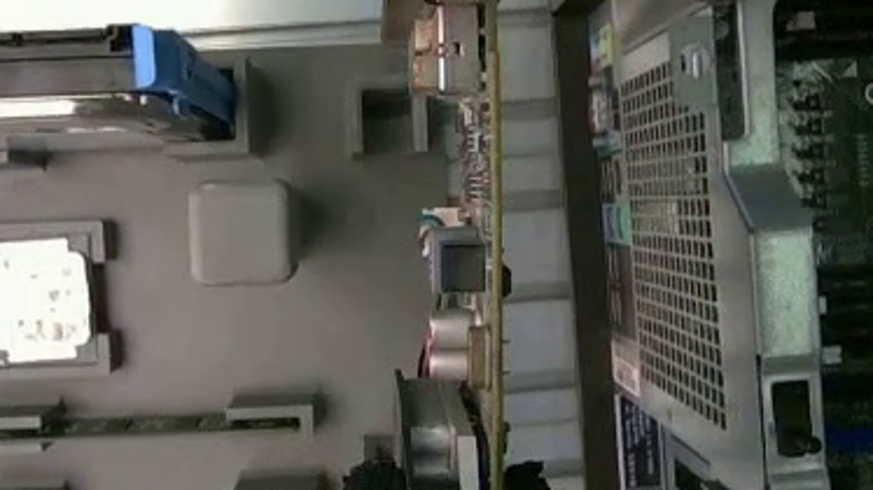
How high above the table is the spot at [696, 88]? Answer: Its height is 14.4 cm.
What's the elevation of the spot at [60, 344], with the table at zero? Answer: It's 2.0 cm up.
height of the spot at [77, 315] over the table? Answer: Its height is 2.1 cm.
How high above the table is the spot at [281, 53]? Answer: It's 0.0 cm up.
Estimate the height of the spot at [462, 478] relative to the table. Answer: Its height is 26.1 cm.
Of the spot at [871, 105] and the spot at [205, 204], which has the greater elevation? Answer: It's the spot at [205, 204].
